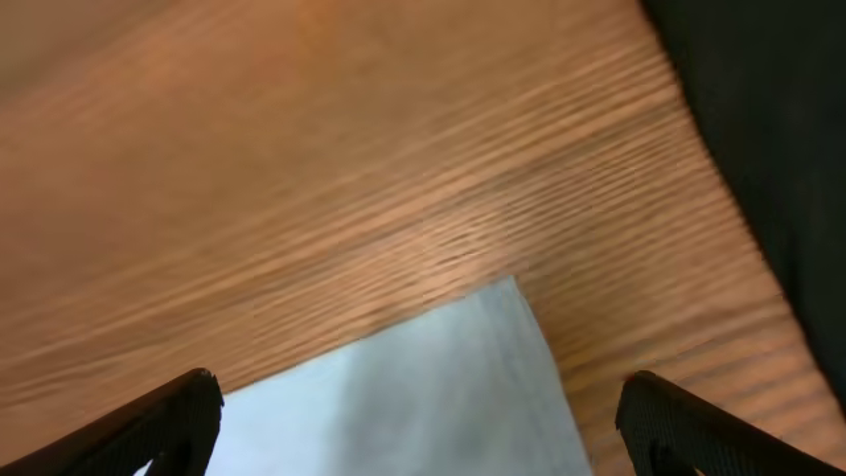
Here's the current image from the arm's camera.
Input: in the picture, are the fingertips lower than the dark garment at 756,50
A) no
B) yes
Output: B
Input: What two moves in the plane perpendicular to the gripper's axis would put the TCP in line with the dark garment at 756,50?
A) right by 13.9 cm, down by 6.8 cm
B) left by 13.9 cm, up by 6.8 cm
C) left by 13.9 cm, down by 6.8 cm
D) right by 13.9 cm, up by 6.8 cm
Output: D
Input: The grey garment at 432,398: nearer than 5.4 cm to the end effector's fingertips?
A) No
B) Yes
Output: A
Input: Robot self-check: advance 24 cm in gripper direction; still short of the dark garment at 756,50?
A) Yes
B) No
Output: B
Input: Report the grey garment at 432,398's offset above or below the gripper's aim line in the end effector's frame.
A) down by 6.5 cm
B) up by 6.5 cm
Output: A
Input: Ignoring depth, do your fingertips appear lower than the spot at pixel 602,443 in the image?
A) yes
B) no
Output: B
